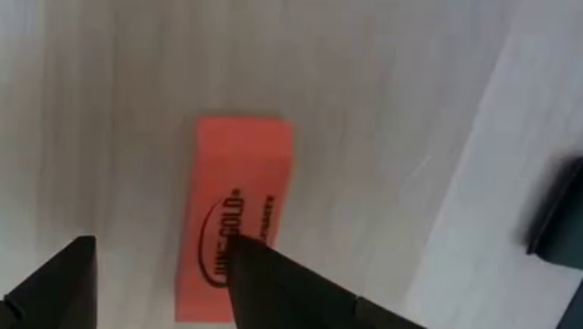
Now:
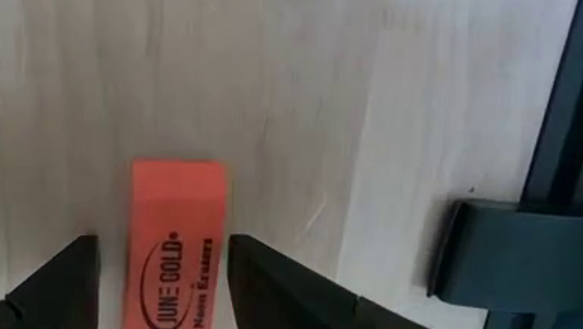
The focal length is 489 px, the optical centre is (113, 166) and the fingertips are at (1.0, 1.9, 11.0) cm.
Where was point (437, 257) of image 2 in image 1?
[546, 215]
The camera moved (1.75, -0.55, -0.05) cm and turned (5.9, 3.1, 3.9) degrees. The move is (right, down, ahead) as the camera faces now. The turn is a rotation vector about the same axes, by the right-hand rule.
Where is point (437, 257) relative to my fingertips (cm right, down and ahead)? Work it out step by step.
Same point in image 1: (546, 215)
Lens distortion: small
Corrected for the turn = (546, 215) rotated by (-5.9, -3.1, -3.9) degrees = (510, 235)
Disparity in x = 510 - 437 = 73 px
Pixels from centre = 510 - 113 = 397 px
Depth = (focal length × move right - pixels from centre × move ahead) / disparity = (489 × 1.75 - 397 × (-0.05)) / 73 = (855.75 - (-19.85)) / 73 = 875.6 / 73 = 12.0 cm
Right of the camera = (x - centre x) × depth / focal length = (437 - 113) × 12.0 / 489 = 8.0 cm
Down from the camera = (y - centre y) × depth / focal length = (257 - 166) × 12.0 / 489 = 2.2 cm
From the fingertips = (right, down, depth) - fingertips = (8.0, 2.2, 12.0) - (1.0, 1.9, 11.0) = (7.0, 0.3, 1.0) cm
Between the fingers? no
